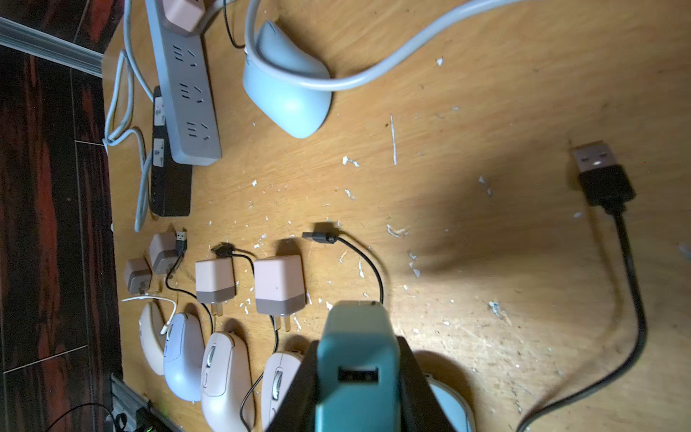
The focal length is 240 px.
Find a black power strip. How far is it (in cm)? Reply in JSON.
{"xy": [171, 174], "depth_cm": 31.5}
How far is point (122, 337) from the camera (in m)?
0.54
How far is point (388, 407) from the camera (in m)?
0.08
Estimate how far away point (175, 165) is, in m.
0.32
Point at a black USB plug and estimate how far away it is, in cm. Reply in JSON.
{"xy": [603, 179], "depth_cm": 10.2}
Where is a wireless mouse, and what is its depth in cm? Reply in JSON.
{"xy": [226, 383], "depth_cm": 24.6}
